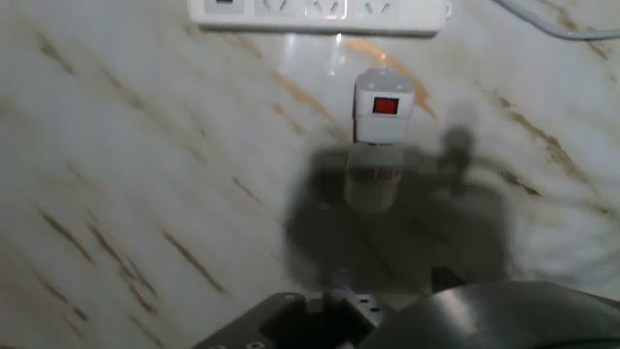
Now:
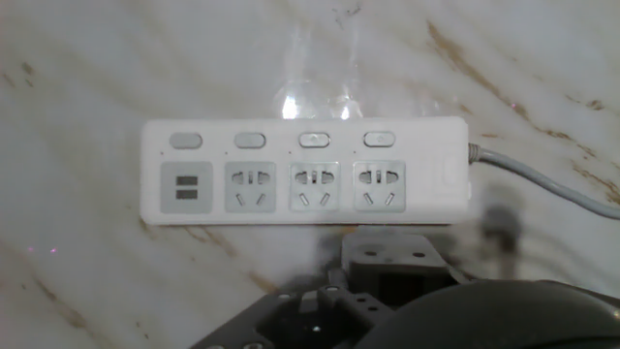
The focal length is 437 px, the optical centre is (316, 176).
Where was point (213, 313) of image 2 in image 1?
[244, 103]
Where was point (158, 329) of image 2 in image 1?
[202, 113]
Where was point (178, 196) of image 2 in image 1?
[218, 0]
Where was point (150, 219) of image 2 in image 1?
[195, 17]
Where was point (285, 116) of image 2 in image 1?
out of view
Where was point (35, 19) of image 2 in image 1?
out of view
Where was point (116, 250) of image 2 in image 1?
[167, 50]
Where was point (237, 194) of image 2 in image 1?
[265, 1]
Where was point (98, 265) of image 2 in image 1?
[153, 61]
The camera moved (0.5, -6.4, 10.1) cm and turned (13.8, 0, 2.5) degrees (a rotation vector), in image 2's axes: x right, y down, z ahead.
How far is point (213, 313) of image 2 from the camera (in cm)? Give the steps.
Same point in image 1: (244, 103)
Lens distortion: small
With the camera's turn undone = (244, 103) rotated by (-13.8, 0, -2.5) degrees = (244, 212)
Shift in y = 212 − 313 = -101 px
Pixels from centre = 212 − 176 = 36 px
Depth = (focal length × move down − pixels from centre × move ahead) ÷ shift = (437 × (-6.4) − 36 × 10.1) ÷ (-101) = (-2796.8 − 363.6) ÷ (-101) = -3160.4 ÷ (-101) = 31.3 cm
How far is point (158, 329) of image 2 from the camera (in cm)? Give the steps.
Same point in image 1: (202, 113)
Lens distortion: small
With the camera's turn undone = (202, 113) rotated by (-13.8, 0, -2.5) degrees = (202, 224)
Shift in y = 224 − 329 = -105 px
Pixels from centre = 224 − 176 = 48 px
Depth = (focal length × move down − pixels from centre × move ahead) ÷ shift = (437 × (-6.4) − 48 × 10.1) ÷ (-105) = (-2796.8 − 484.8) ÷ (-105) = -3281.6 ÷ (-105) = 31.3 cm
